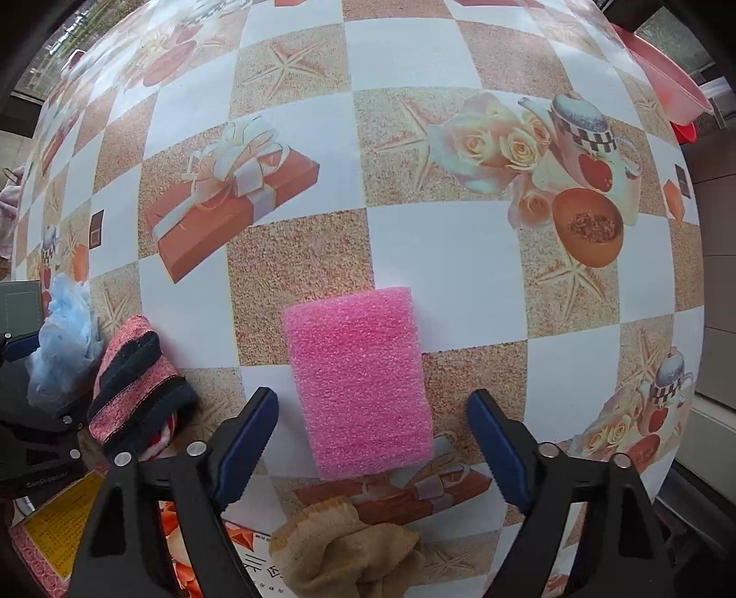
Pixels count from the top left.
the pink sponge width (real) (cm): 4
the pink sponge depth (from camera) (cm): 10
